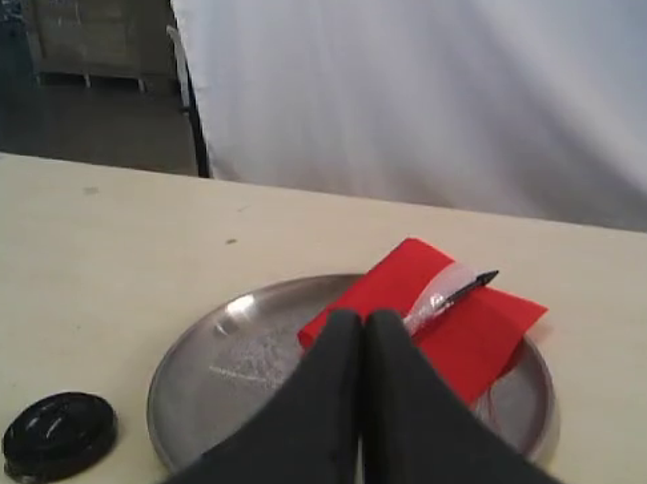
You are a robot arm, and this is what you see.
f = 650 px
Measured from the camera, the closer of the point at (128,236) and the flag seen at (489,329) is the flag seen at (489,329).
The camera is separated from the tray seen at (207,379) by 46.5 cm.
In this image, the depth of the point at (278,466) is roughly 6.9 cm.
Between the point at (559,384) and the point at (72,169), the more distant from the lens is the point at (72,169).
